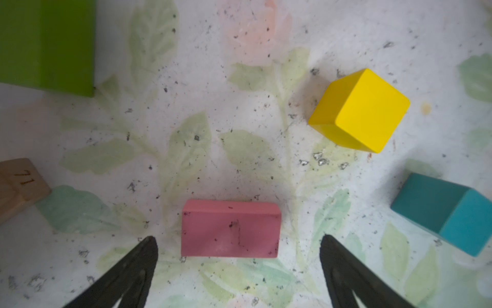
Query: is the yellow cube located at [361, 109] on the gripper's right side
(yes/no)
Result: yes
Query: What lateral offset separates the pink slab located at [226, 228] from the gripper's fingertips?
Result: 0.007 meters left
Query: Work out whether, in its camera frame, the gripper shifts up or down to point straight at the yellow cube located at [361, 109].
Result: up
